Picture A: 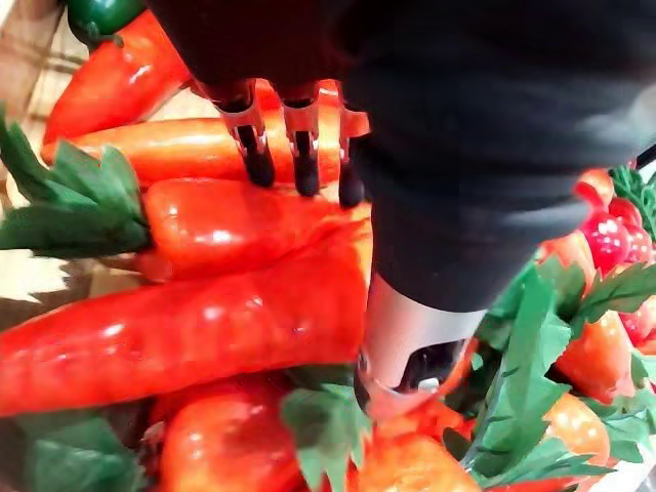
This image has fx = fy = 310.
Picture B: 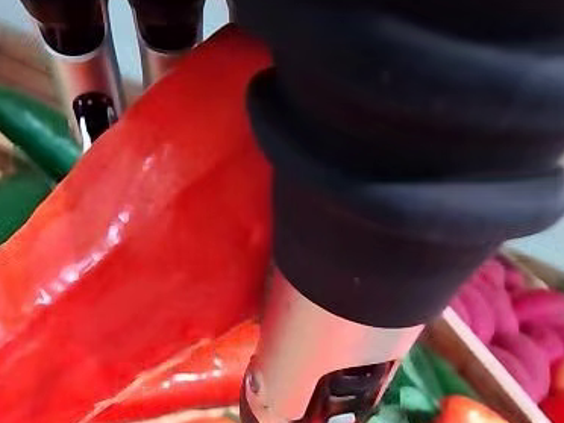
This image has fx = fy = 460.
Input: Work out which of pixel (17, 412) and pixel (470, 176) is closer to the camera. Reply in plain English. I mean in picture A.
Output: Going with pixel (470, 176).
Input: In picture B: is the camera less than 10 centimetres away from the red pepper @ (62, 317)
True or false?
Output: true
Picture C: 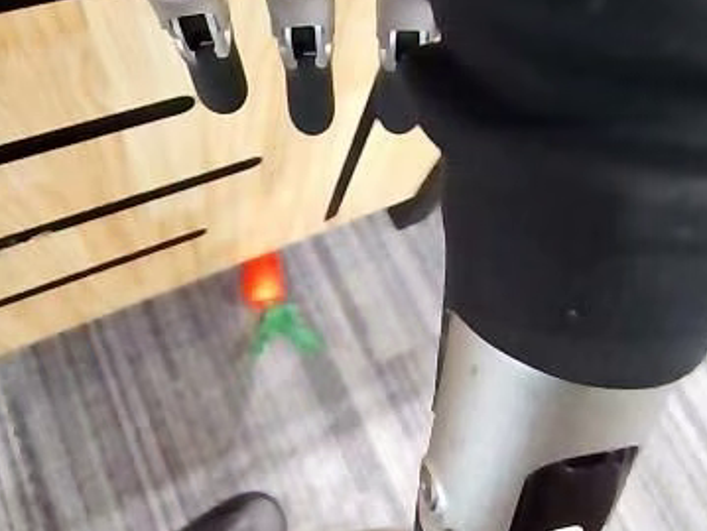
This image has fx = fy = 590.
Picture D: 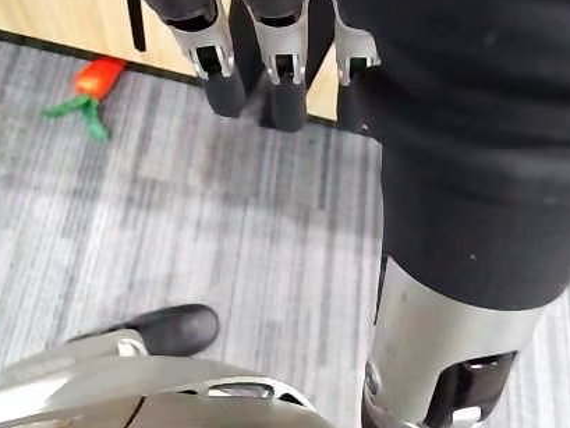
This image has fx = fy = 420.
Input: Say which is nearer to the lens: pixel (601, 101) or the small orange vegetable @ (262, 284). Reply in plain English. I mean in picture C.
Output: That's pixel (601, 101).
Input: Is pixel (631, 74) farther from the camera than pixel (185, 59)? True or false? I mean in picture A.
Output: false
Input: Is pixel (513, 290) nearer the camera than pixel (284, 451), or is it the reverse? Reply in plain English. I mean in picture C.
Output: I'd say pixel (513, 290).
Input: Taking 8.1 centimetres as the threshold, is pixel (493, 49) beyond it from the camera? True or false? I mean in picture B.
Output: false
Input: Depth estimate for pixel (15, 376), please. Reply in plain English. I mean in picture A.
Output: Around 8.0 centimetres.
